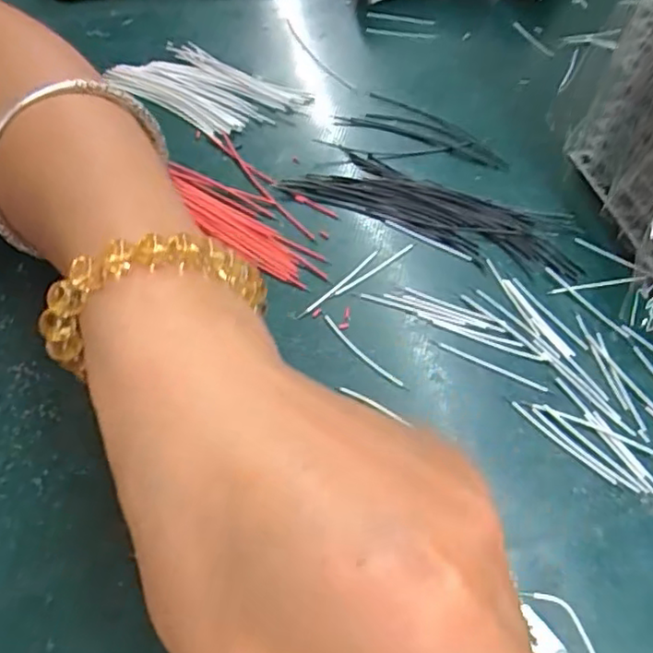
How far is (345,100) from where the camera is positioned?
1.074 feet

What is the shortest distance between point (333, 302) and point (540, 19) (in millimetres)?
264

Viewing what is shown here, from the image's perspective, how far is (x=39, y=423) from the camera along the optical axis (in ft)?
0.706

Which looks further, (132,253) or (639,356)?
(639,356)

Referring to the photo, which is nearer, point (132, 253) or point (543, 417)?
point (132, 253)

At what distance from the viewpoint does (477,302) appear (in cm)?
24.6

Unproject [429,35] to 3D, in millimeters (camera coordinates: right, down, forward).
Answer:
(62, -175, 369)

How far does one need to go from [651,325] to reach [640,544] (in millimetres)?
77

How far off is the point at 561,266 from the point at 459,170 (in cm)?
7.3

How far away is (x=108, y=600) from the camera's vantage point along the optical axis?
182 mm

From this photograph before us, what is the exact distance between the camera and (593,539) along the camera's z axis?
7.53 inches

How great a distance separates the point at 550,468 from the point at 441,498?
0.095m

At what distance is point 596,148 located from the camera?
0.981ft

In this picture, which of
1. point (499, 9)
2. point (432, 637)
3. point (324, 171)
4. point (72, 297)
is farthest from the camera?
point (499, 9)

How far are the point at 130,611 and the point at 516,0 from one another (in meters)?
0.407

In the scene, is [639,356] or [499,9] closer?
[639,356]

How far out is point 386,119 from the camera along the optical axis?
0.319m

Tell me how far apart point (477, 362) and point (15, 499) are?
0.157 meters

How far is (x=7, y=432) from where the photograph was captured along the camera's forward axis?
0.213 meters

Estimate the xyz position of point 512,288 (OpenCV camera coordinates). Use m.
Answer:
(0.075, -0.016, 0.251)

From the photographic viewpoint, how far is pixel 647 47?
0.861 feet

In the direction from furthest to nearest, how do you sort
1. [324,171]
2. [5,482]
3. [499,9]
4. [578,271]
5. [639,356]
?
[499,9] > [324,171] > [578,271] > [639,356] > [5,482]

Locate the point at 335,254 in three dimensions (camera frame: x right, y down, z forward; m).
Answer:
(0.004, -0.030, 0.260)
